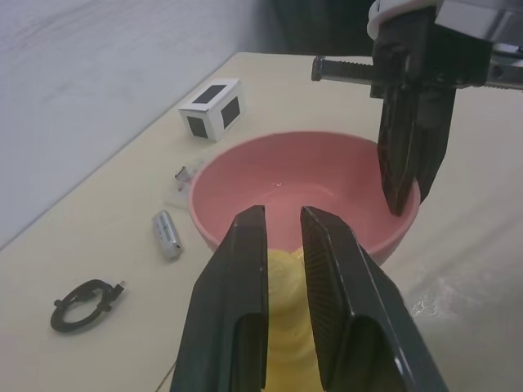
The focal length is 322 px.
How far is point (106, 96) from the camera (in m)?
0.585
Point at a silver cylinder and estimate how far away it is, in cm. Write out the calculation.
Location: (168, 233)
Edge pixels: (156, 240), (177, 232)
Size in pixels = √((177 − 156)² + (240 − 232)²) = 22 px
Physical size ≈ 2.8 cm
Depth = focal length × physical size / size in pixels = 322 × 2.8 / 22 = 41.0 cm
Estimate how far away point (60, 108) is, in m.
0.523
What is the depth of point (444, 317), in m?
0.272
